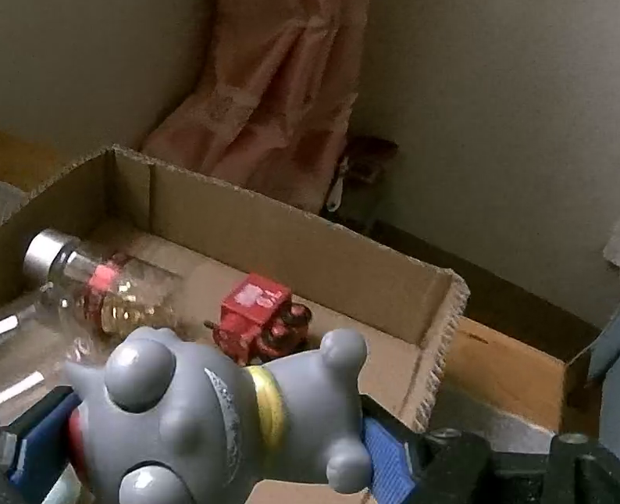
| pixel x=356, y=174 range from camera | 45.0 inches |
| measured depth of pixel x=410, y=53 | 42.7 inches |
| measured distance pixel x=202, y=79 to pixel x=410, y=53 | 16.3 inches |
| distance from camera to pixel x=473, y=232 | 49.2 inches |
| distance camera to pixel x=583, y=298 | 47.8 inches |
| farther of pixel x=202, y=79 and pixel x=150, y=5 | Pixel x=202, y=79 |
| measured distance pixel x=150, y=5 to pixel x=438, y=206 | 29.4 inches |
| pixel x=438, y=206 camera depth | 49.2 inches |
